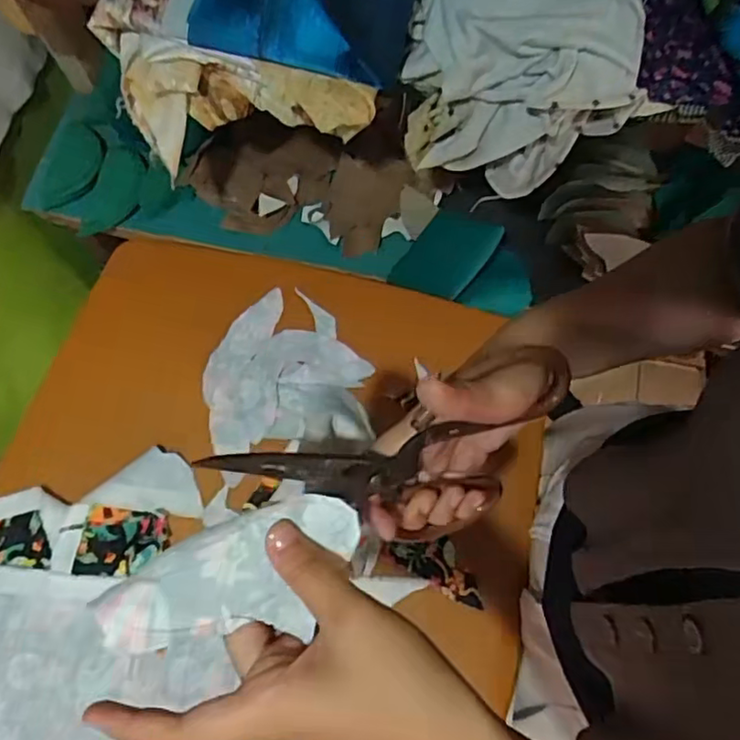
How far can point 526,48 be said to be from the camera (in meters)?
0.44

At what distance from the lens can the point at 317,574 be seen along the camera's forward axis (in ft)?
0.86

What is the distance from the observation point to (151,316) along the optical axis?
635 mm

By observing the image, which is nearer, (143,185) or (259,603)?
(259,603)

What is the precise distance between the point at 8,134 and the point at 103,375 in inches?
16.56

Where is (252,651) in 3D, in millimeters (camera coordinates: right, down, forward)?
(-49, 115, 266)

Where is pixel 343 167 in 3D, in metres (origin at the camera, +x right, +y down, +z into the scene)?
(-0.034, -0.258, 0.763)

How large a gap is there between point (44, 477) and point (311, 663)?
0.48 m

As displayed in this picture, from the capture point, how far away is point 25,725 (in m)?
0.51

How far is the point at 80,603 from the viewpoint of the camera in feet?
1.74

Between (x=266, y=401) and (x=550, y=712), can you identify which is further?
(x=266, y=401)

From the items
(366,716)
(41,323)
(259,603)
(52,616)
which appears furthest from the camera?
(41,323)

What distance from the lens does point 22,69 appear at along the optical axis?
78.4 centimetres

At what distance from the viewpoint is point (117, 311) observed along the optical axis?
24.56 inches

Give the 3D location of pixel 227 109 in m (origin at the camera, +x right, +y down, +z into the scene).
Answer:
(-0.137, -0.250, 0.568)

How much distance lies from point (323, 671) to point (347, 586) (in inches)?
1.24

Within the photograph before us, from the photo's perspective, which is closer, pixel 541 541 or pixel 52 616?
pixel 541 541

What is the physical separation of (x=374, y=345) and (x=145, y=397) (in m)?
0.25

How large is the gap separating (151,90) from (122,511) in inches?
14.80

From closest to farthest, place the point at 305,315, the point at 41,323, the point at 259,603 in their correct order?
the point at 259,603, the point at 305,315, the point at 41,323

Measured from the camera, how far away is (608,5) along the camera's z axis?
16.98 inches

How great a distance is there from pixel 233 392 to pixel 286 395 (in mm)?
51

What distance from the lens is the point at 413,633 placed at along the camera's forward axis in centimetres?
25.7
